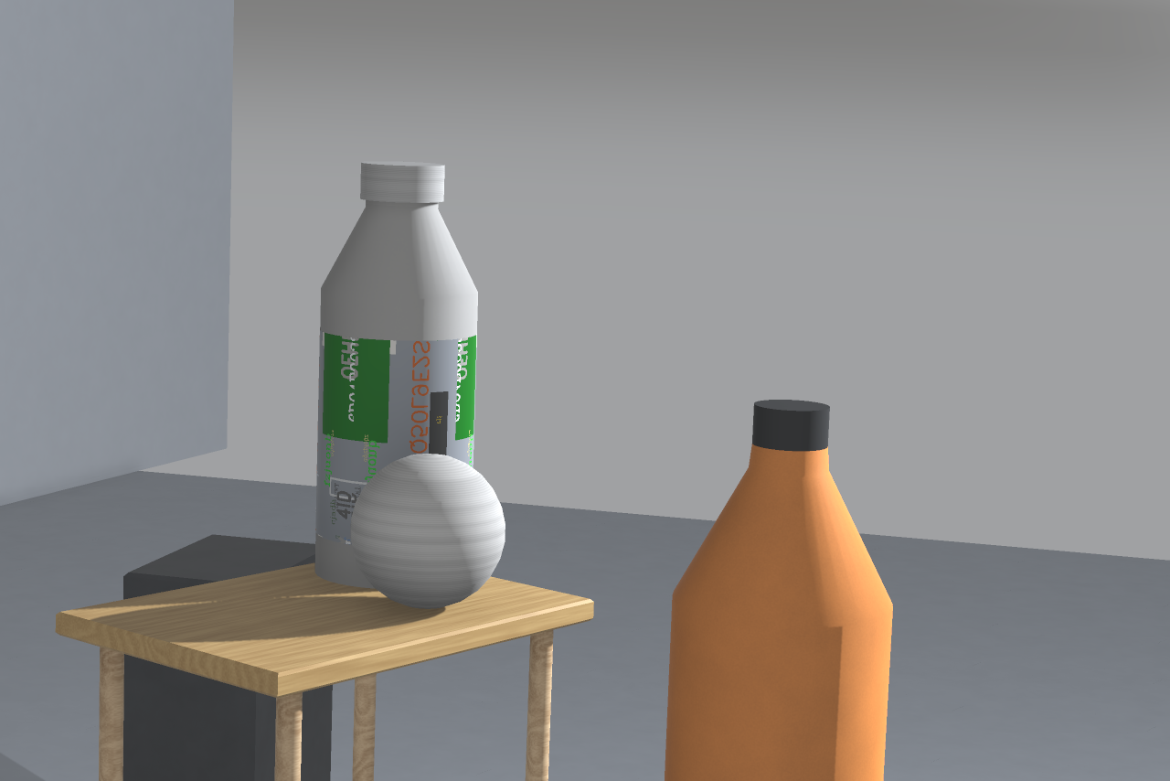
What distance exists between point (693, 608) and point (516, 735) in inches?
115.27

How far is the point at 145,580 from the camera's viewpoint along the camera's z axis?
8.555ft

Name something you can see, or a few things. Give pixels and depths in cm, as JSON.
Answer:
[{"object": "ball", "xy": [428, 530], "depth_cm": 79.5}]

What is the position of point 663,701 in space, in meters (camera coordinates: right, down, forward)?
(0.133, 0.528, 4.049)

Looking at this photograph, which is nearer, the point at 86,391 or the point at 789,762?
the point at 789,762

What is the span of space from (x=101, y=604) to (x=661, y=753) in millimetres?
2996

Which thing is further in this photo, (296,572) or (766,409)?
(766,409)

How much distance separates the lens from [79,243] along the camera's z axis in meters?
5.698

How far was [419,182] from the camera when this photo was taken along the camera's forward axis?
0.845 metres

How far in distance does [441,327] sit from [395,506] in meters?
0.076

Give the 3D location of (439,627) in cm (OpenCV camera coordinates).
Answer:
(-4.9, 7.9, 79.6)

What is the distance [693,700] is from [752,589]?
5.2 centimetres

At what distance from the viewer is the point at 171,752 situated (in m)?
2.626

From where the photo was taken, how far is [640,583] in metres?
4.953

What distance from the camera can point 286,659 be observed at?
0.748 metres

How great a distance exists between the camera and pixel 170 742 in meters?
2.625

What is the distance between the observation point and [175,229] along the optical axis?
19.915ft

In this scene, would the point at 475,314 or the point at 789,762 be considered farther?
the point at 789,762
